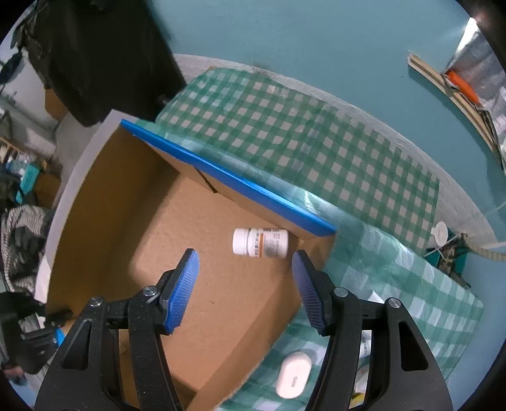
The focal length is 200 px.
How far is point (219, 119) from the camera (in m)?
0.674
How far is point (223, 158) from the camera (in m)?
0.250
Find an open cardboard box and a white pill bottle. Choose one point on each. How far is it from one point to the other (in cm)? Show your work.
Open cardboard box: pixel (104, 202), depth ≈ 19.0 cm
White pill bottle: pixel (260, 242), depth ≈ 19.4 cm
Difference in the image plane ≈ 18.8 cm
Depth difference = 19.4 − 19.0 = 0.4 cm
Distance = √(difference in the image plane² + depth difference²) = √(18.8² + 0.4²) = 18.8 cm
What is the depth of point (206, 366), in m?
0.186
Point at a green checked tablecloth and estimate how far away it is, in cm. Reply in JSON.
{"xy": [316, 136], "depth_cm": 58.3}
